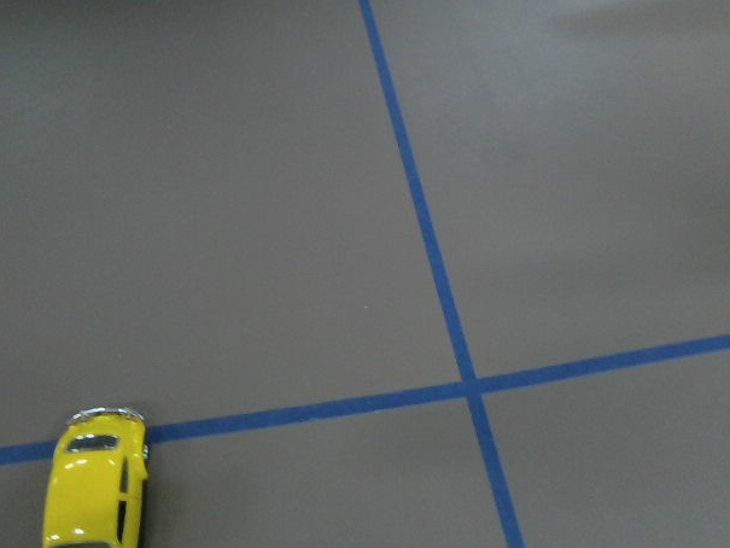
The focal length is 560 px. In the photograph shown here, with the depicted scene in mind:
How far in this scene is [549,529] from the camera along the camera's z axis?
12.74 inches

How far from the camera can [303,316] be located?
0.371m

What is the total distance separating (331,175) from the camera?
42.8 centimetres

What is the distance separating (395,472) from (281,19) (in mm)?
400

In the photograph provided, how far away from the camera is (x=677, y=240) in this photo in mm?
428

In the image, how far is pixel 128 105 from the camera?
1.449 ft

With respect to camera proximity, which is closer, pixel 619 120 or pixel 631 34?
pixel 619 120

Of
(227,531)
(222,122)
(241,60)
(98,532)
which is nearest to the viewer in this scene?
(98,532)

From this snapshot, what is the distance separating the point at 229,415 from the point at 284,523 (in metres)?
0.070

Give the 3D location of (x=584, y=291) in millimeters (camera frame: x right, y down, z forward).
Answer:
(158, 13, 400)

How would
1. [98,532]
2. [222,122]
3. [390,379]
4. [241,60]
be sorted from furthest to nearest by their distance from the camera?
[241,60], [222,122], [390,379], [98,532]

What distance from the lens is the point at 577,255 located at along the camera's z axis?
0.413 m

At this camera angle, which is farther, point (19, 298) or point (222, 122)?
point (222, 122)

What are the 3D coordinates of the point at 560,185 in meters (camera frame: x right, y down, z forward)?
(0.155, -0.071, 0.443)

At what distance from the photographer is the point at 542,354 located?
374mm

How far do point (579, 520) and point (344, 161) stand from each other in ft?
0.967

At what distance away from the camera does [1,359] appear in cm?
34.1

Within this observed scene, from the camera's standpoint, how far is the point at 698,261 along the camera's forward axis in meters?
0.421

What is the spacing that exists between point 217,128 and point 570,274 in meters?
0.291

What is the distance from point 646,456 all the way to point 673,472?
1.8 cm

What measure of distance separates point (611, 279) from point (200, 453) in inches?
12.00

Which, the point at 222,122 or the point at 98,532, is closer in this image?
the point at 98,532

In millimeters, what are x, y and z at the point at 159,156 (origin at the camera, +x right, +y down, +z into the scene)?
(-155, -89, 422)
